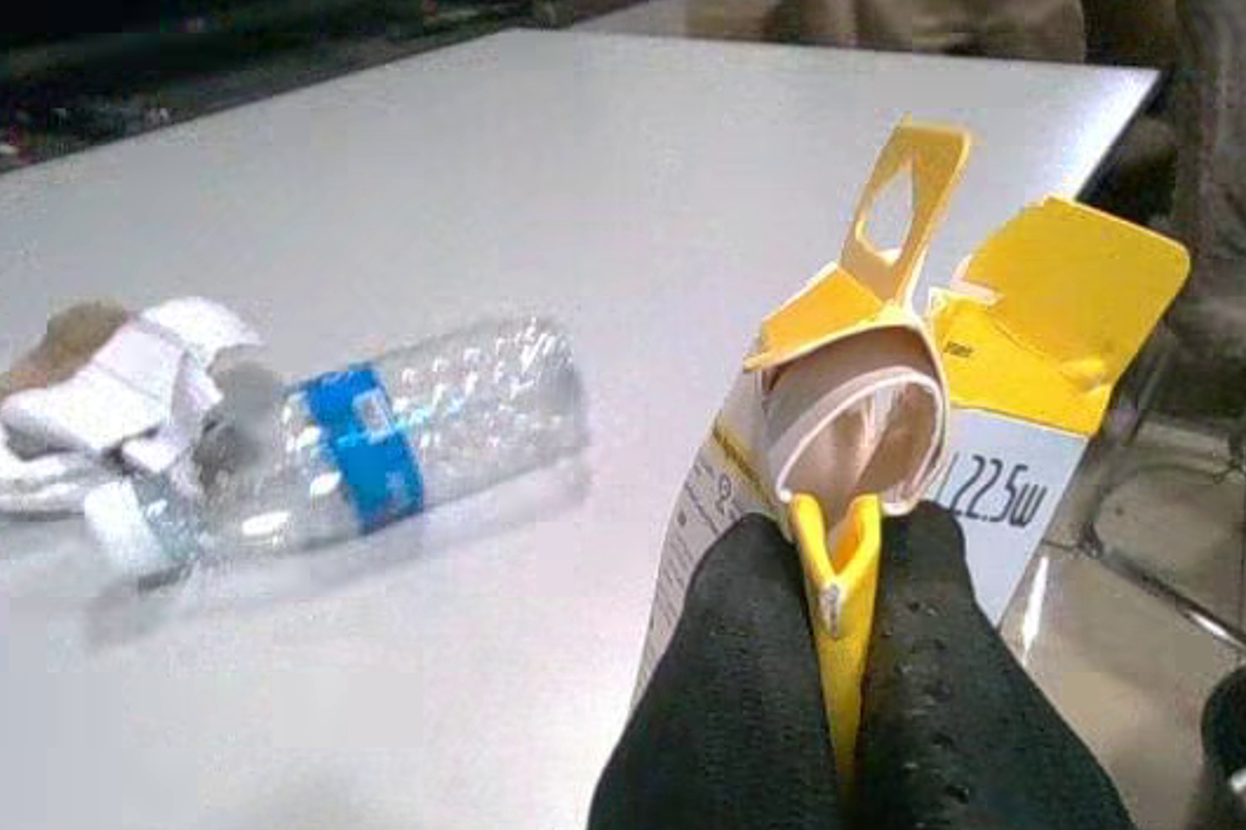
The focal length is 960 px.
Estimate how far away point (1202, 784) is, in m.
0.819
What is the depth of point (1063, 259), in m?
0.120
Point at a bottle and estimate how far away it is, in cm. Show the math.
Pixel: (360, 447)
Edge pixels: (97, 536), (577, 376)
Span in pixels = sqrt((577 - 97)**2 + (536 - 376)**2) = 506 px
Physical span ~ 15.8 cm
Depth = focal length * physical span / span in pixels = 960 * 15.8 / 506 = 30.0 cm
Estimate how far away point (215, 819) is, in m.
0.233
